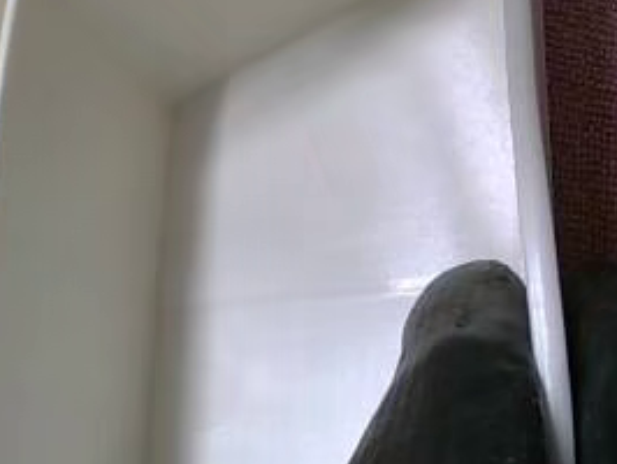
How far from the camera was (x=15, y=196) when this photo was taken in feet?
0.400

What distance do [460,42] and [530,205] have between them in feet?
0.165

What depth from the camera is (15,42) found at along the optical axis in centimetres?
12.6

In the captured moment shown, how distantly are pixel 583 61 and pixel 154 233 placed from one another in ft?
0.216

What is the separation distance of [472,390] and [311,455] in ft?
0.190

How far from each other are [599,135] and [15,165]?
7.3 centimetres

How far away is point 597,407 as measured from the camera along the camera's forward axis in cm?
6.7

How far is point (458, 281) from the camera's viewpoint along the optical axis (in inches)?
3.35

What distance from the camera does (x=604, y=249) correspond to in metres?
0.108

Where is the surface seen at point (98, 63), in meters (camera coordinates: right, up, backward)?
(-0.029, 0.024, -0.139)

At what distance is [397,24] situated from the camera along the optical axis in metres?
0.135

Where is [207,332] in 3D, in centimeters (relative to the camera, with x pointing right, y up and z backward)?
(-1.4, -1.4, -13.5)

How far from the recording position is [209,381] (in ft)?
0.435

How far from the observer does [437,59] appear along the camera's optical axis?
12.9 cm

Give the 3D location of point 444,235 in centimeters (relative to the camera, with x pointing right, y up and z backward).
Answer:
(1.7, 0.0, -12.0)

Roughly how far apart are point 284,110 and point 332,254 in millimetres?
25

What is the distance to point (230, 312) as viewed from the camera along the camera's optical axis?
13.5cm
